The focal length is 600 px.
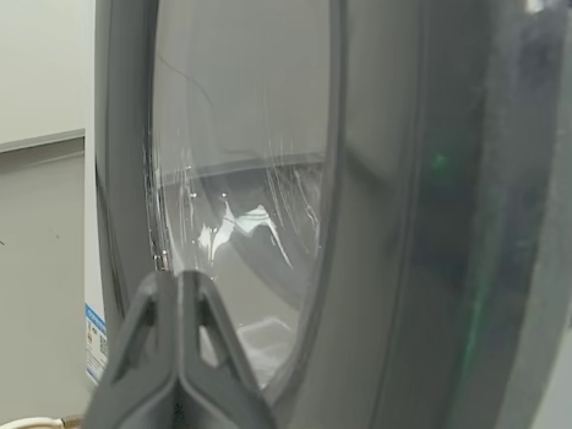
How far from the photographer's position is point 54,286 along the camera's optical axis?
930 mm

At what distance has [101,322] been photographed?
631mm

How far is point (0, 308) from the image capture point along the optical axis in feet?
2.794

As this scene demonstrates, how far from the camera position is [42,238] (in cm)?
106.1

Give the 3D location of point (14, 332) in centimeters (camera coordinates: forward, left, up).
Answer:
(80.3, 39.5, -17.0)

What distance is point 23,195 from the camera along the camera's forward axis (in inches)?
48.05

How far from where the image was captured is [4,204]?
1.176 meters

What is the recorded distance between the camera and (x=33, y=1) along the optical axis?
120.0 centimetres

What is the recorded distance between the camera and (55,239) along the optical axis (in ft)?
3.498

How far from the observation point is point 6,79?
3.967 ft
